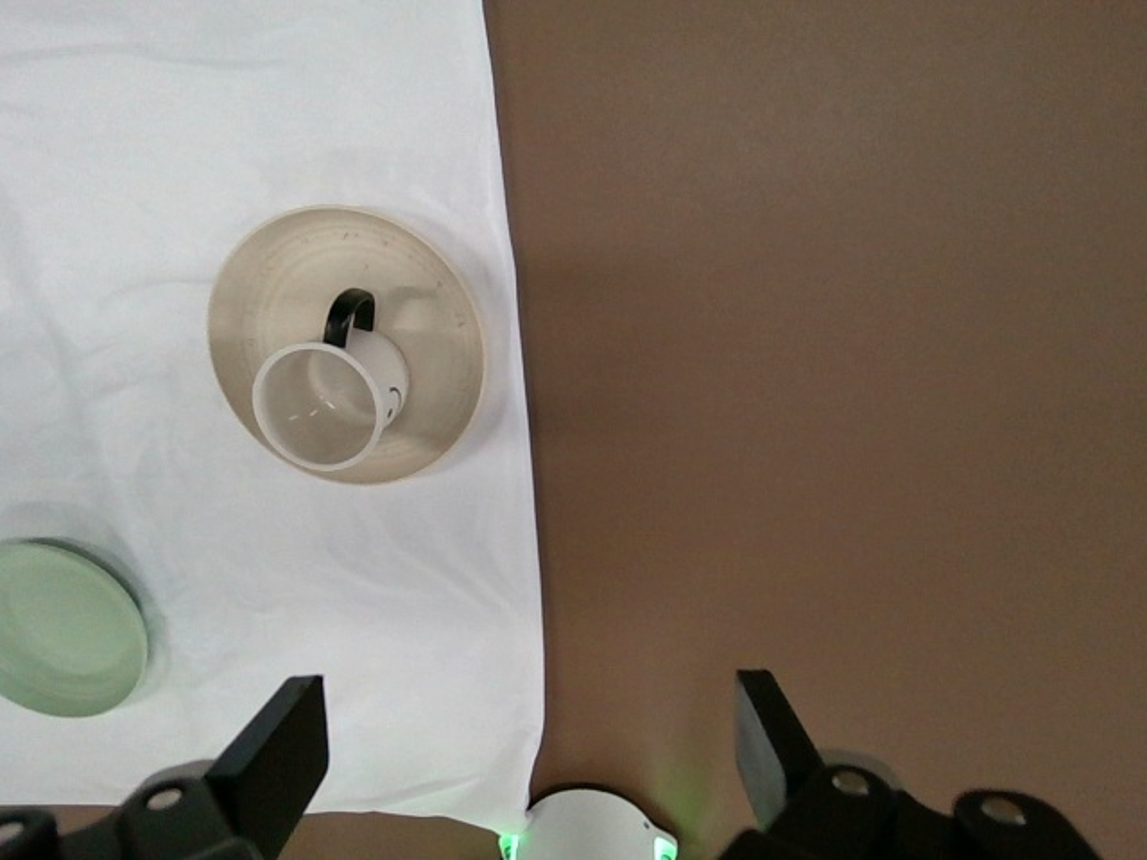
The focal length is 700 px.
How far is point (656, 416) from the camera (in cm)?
57.9
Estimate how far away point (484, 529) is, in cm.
62.3
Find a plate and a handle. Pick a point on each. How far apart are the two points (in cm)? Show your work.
Plate: pixel (280, 282), depth ≈ 56.2 cm
Handle: pixel (355, 303), depth ≈ 50.3 cm
Difference across the image ≈ 8.6 cm
Depth difference = 56.2 - 50.3 = 5.9 cm
Straight-line distance = sqrt(difference across the image^2 + depth difference^2) = sqrt(8.6^2 + 5.9^2) = 10.4 cm
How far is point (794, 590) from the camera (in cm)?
62.1
